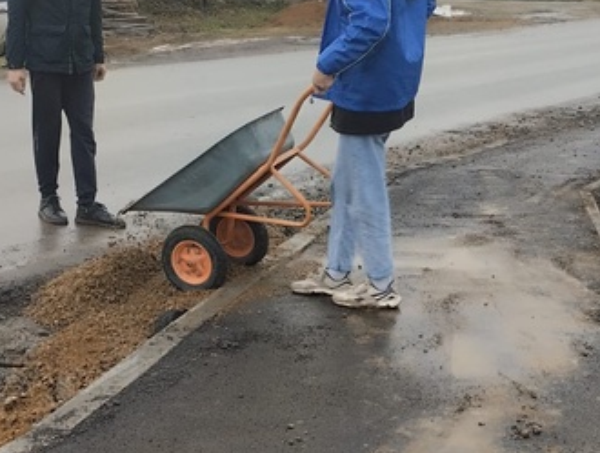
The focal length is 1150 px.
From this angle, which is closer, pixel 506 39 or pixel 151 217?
pixel 151 217

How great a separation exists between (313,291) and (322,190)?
11.7 feet

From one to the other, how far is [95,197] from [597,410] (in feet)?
15.1

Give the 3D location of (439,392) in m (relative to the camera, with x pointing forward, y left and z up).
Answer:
(4.69, -0.56, -0.67)

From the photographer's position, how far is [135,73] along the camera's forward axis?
17694 mm

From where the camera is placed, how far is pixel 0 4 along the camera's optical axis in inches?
707

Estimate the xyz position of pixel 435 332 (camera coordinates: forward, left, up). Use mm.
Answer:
(5394, -632, -492)

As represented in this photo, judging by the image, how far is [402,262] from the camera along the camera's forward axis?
660cm

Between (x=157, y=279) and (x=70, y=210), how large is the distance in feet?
6.27

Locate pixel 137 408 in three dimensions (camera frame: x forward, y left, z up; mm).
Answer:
(4474, 634, -707)

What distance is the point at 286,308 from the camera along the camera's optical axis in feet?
18.6

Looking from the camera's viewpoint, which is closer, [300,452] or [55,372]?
[300,452]

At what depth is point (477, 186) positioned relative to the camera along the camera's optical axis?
8.93 m

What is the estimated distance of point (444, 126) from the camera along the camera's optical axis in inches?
503

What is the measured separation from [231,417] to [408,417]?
0.68 m

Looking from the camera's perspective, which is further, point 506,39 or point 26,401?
point 506,39

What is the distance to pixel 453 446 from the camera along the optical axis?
13.7 ft

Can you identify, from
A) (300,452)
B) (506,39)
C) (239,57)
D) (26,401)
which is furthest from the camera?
(506,39)

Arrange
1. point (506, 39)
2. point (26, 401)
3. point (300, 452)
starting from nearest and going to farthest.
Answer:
point (300, 452), point (26, 401), point (506, 39)

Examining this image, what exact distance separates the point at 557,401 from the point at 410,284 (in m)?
1.62

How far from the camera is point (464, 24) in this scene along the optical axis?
1289 inches

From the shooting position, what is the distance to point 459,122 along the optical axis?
13091 millimetres

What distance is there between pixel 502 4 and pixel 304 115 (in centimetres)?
3267
